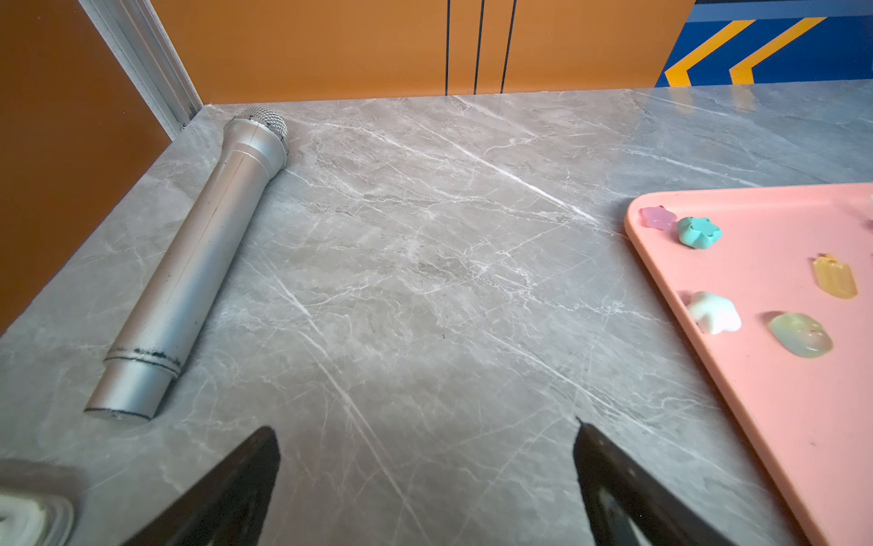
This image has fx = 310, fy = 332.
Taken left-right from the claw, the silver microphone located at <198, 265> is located 13 centimetres to the left.
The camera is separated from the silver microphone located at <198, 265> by 18 centimetres.
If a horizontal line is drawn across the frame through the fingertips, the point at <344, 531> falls below it.
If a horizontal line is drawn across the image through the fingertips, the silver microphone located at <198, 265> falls above it.
